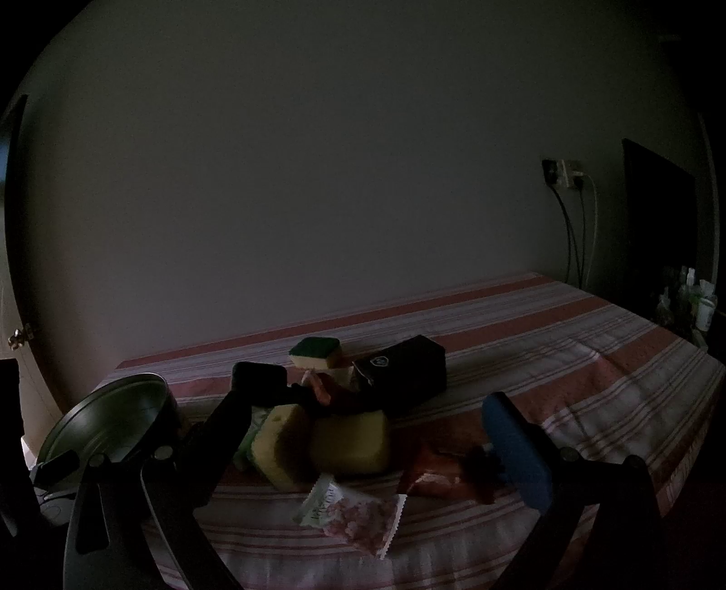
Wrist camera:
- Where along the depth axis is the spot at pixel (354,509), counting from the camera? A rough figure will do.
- 17 centimeters.
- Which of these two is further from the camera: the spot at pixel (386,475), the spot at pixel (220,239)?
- The spot at pixel (220,239).
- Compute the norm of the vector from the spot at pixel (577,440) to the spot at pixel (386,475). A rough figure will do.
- 18 centimeters.
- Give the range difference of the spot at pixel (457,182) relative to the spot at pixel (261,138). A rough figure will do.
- 9 centimeters.
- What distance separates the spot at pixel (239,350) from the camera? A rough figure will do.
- 53 centimeters.
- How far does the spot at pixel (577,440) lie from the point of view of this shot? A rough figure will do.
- 18 centimeters.
